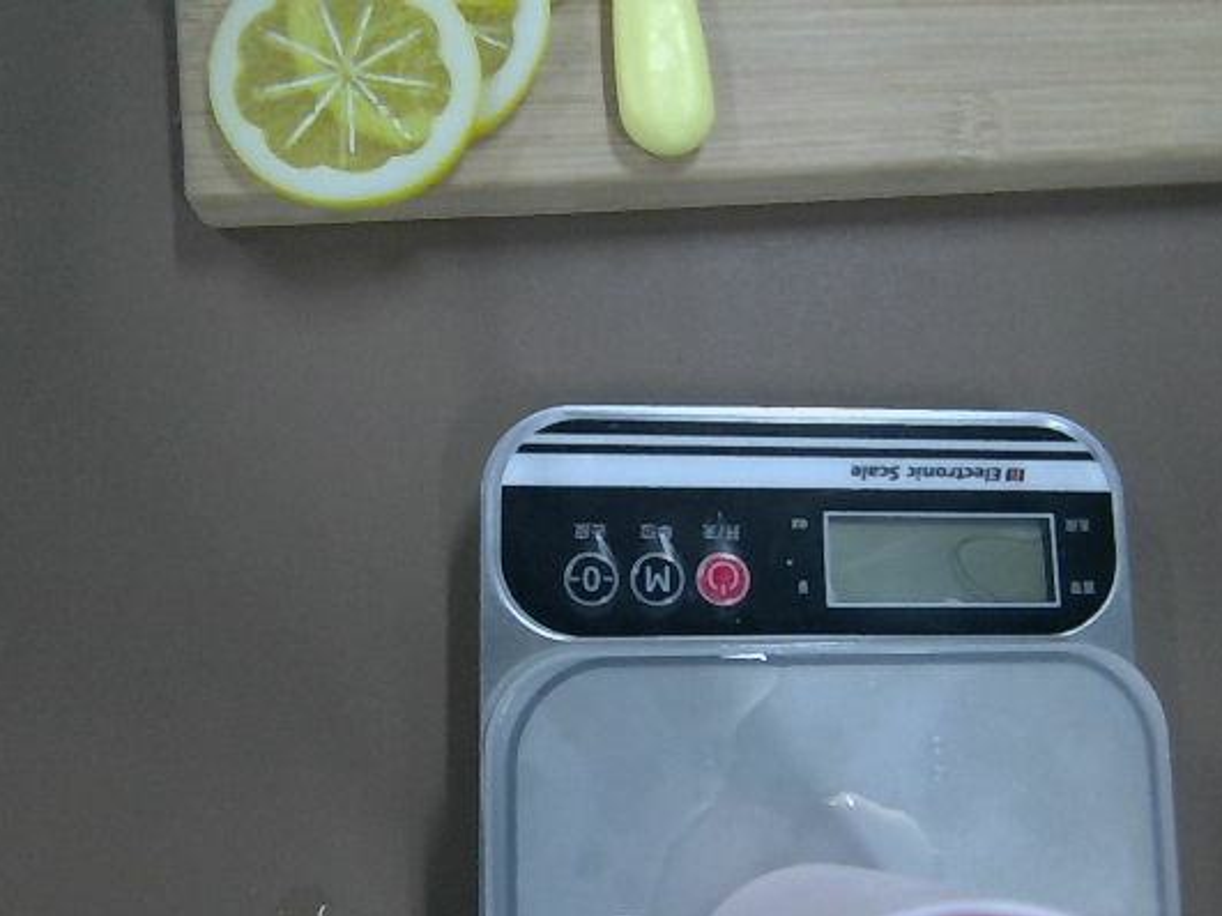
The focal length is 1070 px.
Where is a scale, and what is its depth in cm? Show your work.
Position in the image: (788, 638)
Opposite edges: (482, 756), (1167, 756)
Apparent size = 1167 - 482 = 685 px
Physical size ≈ 14.3 cm
Depth = focal length × physical size / apparent size = 1070 × 14.3 / 685 = 22.3 cm
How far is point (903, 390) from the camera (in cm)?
26.6
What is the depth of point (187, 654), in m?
0.241
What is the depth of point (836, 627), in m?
0.235
